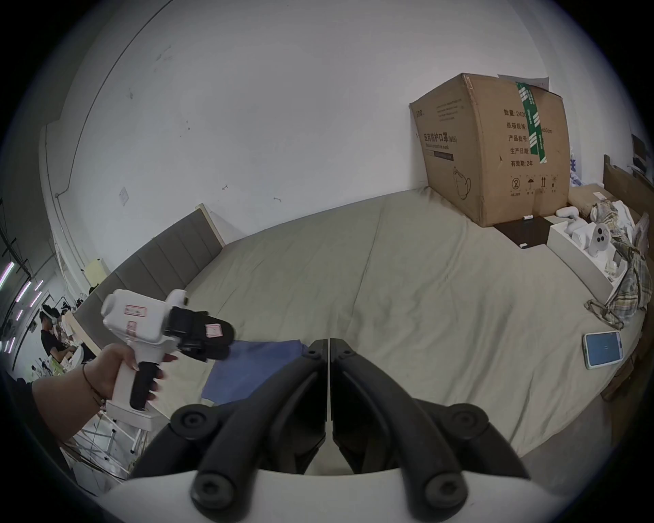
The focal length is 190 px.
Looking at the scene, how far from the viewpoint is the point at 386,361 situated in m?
0.30

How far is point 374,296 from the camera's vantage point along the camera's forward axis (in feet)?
1.44

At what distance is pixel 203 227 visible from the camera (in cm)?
121.0

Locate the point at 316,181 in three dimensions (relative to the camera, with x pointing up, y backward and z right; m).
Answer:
(0.478, -1.094, -0.063)

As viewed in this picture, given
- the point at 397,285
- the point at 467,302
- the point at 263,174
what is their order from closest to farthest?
1. the point at 467,302
2. the point at 397,285
3. the point at 263,174

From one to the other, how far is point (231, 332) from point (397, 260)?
44.7cm

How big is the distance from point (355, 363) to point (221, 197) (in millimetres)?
1447

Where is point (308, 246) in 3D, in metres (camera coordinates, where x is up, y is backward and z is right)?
(0.063, -0.789, -0.074)

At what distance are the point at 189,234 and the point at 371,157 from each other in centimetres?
123.8

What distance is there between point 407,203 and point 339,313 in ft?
2.20

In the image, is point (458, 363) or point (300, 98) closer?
point (458, 363)

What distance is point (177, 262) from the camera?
3.111 feet

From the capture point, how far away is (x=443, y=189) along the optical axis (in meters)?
0.79

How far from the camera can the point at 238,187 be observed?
1.15m

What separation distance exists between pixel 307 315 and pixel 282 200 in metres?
0.92

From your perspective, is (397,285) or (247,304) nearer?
(397,285)

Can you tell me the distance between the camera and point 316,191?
1.13 meters

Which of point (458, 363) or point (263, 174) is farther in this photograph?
point (263, 174)

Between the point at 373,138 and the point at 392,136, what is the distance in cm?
10.9

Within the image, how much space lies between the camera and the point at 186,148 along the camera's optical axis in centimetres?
99.6

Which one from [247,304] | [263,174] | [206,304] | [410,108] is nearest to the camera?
[247,304]

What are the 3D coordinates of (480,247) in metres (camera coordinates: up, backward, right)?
(0.042, -0.436, 0.435)

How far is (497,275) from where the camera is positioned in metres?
0.34
